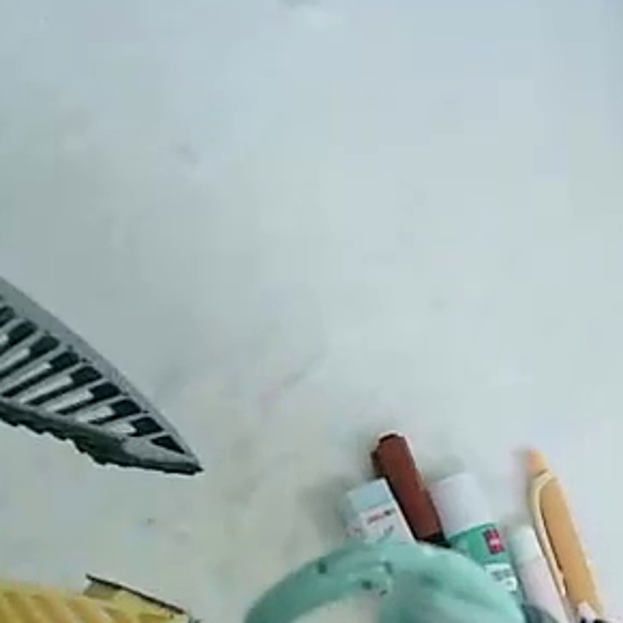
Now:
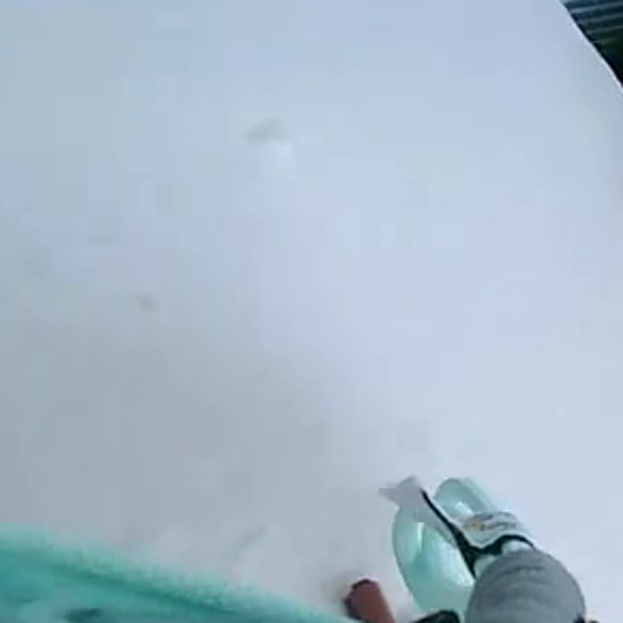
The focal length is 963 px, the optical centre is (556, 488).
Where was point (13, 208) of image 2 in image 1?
[77, 35]
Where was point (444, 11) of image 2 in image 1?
out of view
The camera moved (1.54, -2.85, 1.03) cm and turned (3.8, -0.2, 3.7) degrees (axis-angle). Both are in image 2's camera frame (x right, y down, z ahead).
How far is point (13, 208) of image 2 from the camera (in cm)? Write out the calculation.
In image 1: (77, 35)
Lens distortion: small
With the camera's turn undone = (77, 35) rotated by (-3.8, 0.2, -3.7) degrees = (69, 142)
Disparity in y = 142 - 208 = -66 px
Pixels from centre = 142 - 488 = -346 px
Depth = (focal length × move down - pixels from centre × move ahead) / disparity = (963 × (-2.85) - (-346) × 1.03) / (-66) = (-2744.55 - (-356.38)) / (-66) = -2388.17 / (-66) = 36.2 cm
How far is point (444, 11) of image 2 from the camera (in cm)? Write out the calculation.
In image 1: out of view, so can't triangulate
Depth ≈ 48.6 cm
